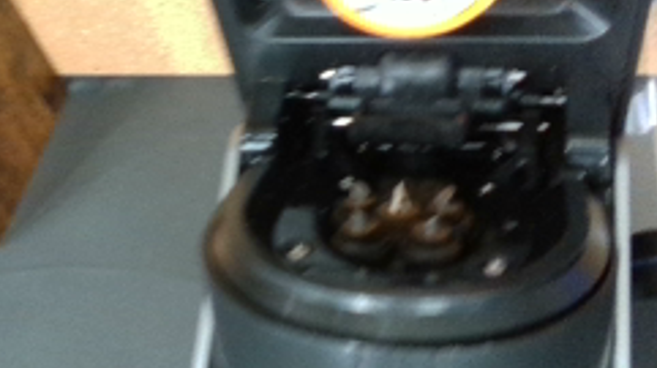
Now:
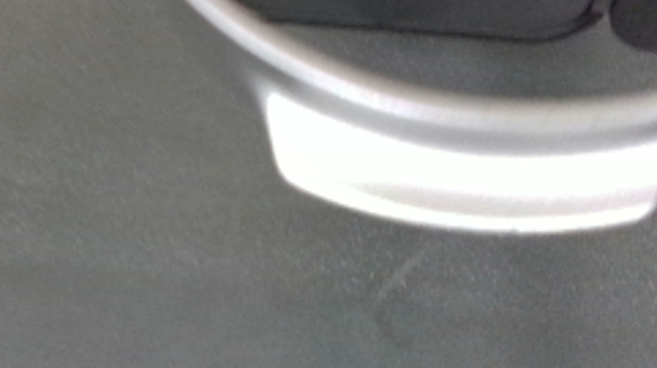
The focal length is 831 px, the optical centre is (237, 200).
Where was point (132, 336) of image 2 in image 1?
out of view
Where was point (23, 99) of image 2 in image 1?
out of view
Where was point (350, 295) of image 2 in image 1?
out of view
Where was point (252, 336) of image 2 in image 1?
out of view
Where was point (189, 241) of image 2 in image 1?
out of view
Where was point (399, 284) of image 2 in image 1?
out of view
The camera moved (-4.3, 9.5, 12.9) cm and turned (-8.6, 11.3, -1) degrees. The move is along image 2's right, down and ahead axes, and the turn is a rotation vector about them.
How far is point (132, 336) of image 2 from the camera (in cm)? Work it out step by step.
In image 1: out of view, so can't triangulate
Depth ≈ 32.3 cm
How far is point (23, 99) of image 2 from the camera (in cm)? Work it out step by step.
In image 1: out of view, so can't triangulate
Depth ≈ 38.3 cm
